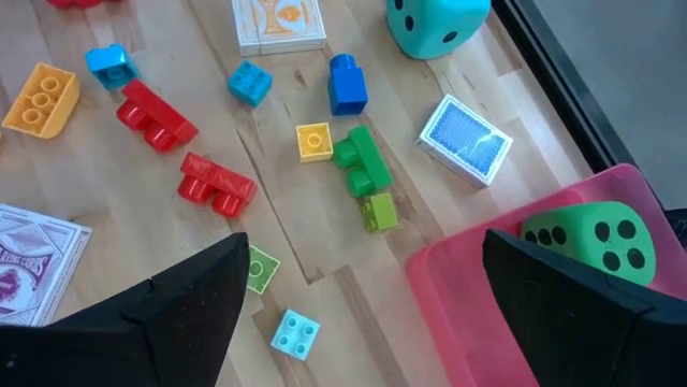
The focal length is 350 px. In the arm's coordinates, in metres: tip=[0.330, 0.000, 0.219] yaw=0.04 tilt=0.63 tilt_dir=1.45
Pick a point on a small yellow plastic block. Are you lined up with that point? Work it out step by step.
Small yellow plastic block: pixel (313, 141)
Where the gripper would land if it went straight down: (323, 274)
Error right in the picture ≈ -0.013 m
Error up in the picture ≈ 0.127 m
Picture right, in the arm's axes = (cos(yaw), sin(yaw)) = (cos(0.04), sin(0.04)) = (0.999, 0.040)
Picture up, in the arm's axes = (-sin(yaw), cos(yaw)) = (-0.040, 0.999)
Move = error right · picture right + error up · picture up = -0.013 · (0.999, 0.040) + 0.127 · (-0.040, 0.999) = (-0.018, 0.126) m
Goal = tip + move = (0.330, 0.000) + (-0.018, 0.126) = (0.312, 0.126) m
Length of the move = √((-0.018)² + 0.126²) = 0.127 m
Lined up (within 0.02 m)? 0.127 ≥ 0.02, so no
